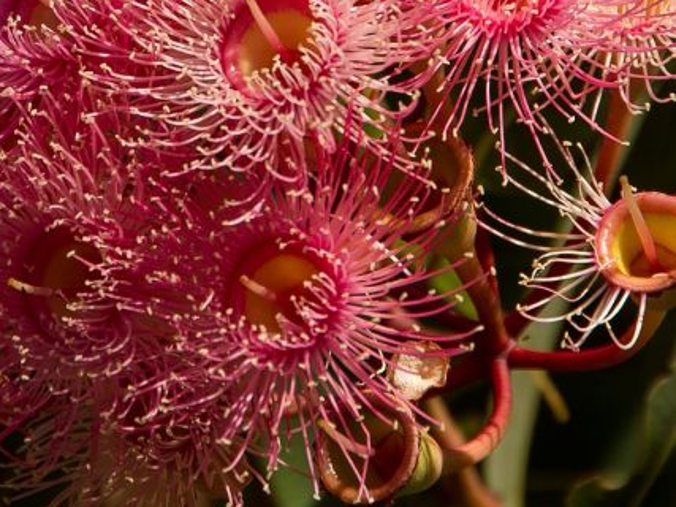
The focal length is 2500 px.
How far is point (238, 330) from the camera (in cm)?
27.2
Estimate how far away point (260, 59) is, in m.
0.279
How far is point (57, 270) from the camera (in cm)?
28.5
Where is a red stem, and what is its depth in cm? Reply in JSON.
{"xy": [588, 354], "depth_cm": 28.3}
